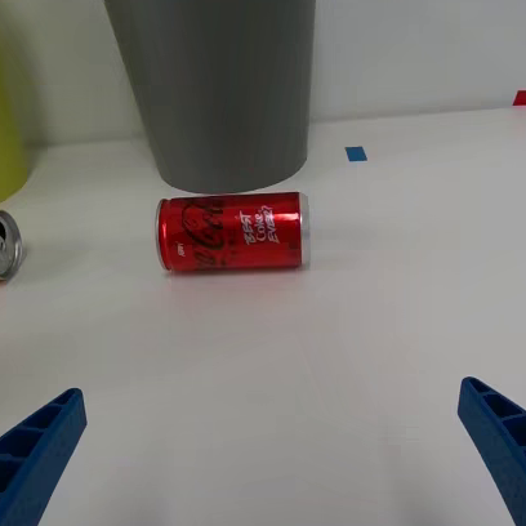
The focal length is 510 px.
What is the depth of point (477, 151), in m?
0.521
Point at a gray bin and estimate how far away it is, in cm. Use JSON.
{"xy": [215, 34], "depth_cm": 38.9}
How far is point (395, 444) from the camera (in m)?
0.244
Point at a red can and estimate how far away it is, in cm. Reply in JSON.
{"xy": [261, 228], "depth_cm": 34.1}
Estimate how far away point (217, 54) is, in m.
0.399
